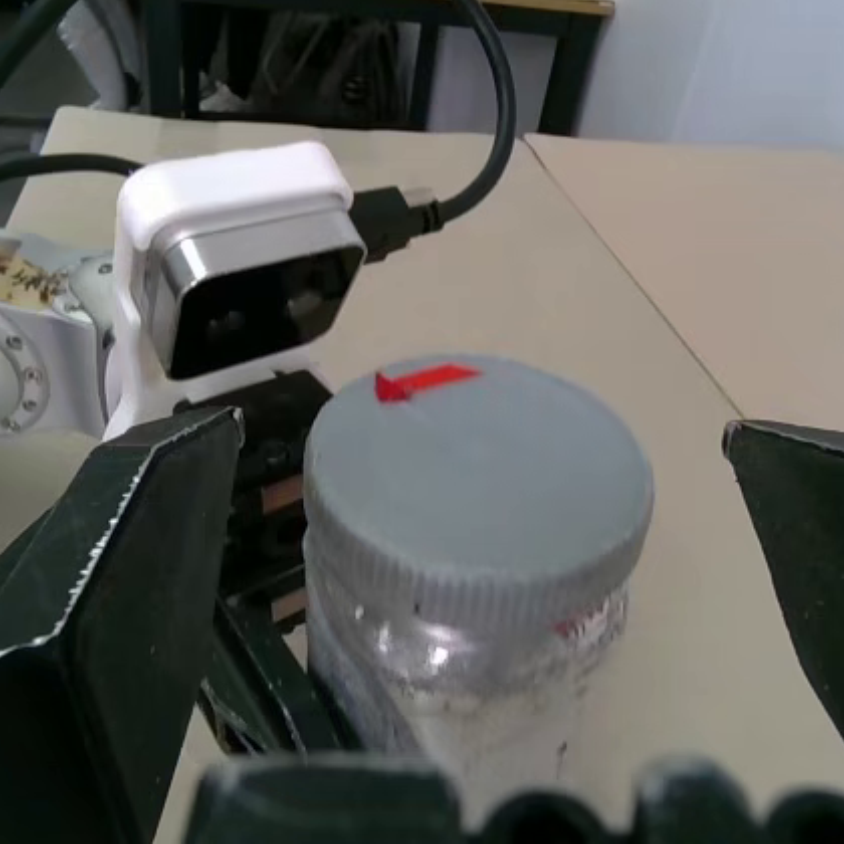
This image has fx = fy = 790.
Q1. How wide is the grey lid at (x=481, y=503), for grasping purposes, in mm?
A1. 46

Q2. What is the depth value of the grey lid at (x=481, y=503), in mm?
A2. 103

